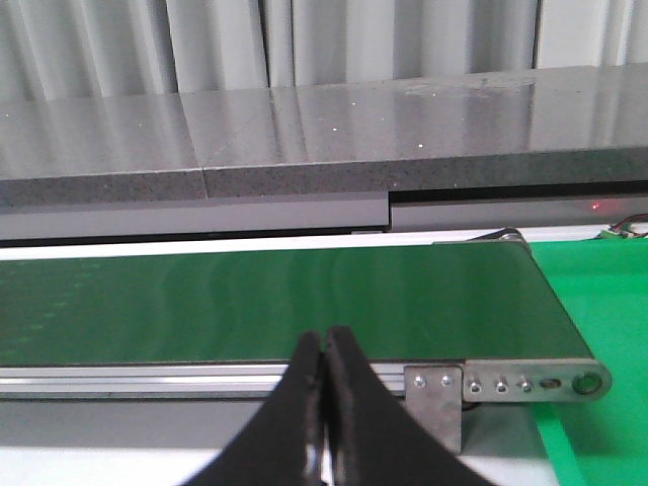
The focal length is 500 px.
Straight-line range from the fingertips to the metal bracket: 20.6cm.
